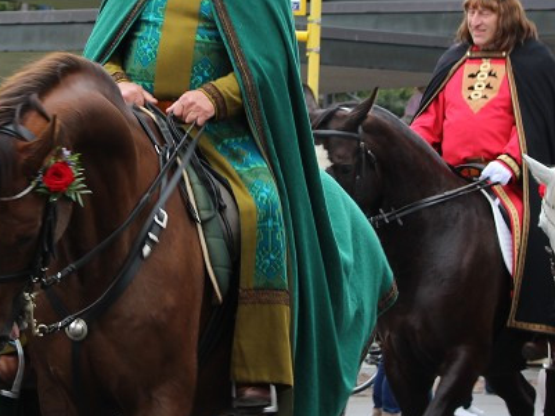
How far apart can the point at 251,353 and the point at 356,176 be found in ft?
11.0

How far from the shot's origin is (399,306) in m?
10.6

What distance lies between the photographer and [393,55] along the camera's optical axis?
71.3 ft

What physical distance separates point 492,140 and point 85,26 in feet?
34.1

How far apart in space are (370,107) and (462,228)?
88 cm

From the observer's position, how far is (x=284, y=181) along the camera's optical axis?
7406mm

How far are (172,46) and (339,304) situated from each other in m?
1.26

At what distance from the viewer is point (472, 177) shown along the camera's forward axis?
11.1m

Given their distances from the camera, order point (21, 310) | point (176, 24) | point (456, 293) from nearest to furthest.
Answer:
1. point (21, 310)
2. point (176, 24)
3. point (456, 293)

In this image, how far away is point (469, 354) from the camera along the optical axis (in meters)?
10.5

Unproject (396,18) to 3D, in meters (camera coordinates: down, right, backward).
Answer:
(-2.22, 1.39, -22.92)

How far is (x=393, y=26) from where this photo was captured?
2304cm

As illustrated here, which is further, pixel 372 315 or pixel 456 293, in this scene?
pixel 456 293

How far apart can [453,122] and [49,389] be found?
5101 millimetres

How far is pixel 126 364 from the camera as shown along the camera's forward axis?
6.63m

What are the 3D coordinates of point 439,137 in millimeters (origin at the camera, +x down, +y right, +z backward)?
(-416, 948, -11552)

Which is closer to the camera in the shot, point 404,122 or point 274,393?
point 274,393

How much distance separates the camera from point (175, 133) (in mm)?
7124

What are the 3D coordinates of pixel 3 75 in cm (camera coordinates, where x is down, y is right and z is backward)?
(-164, -338, -2392)

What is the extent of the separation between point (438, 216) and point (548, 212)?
0.65 m

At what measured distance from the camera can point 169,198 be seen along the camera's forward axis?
690cm

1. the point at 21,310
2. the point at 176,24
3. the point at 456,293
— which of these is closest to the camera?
the point at 21,310
